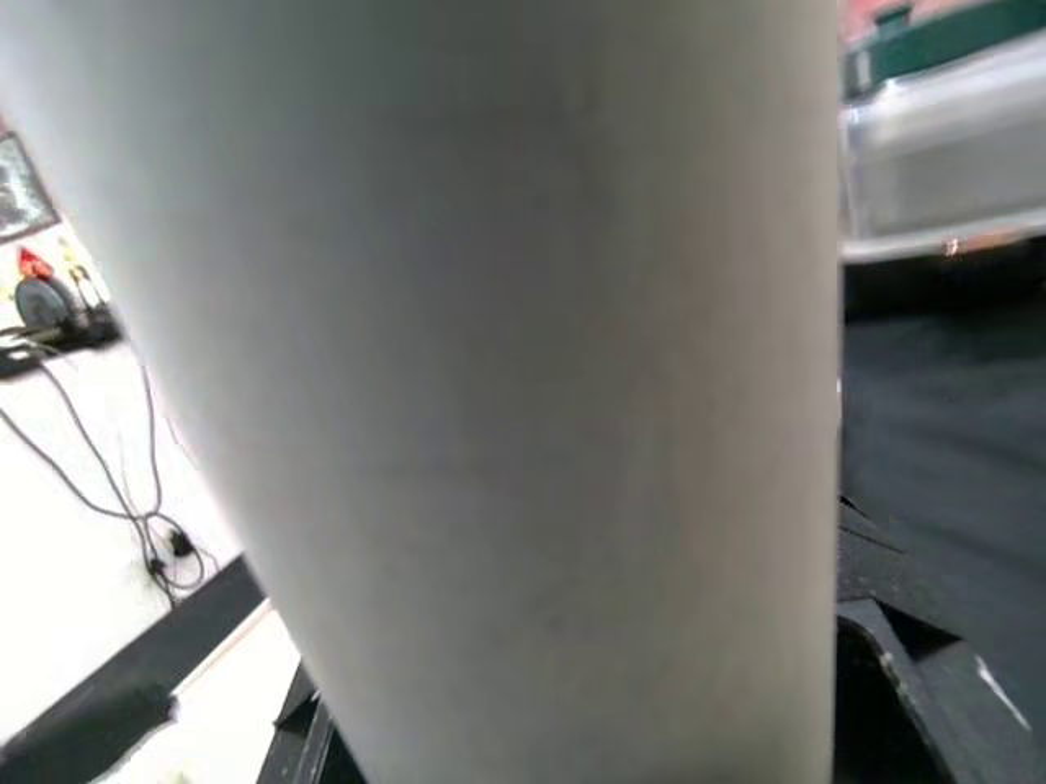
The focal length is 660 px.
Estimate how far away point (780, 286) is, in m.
0.051
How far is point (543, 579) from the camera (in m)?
0.053
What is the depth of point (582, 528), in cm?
5.2
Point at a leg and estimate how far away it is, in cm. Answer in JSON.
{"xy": [540, 376], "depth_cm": 4.7}
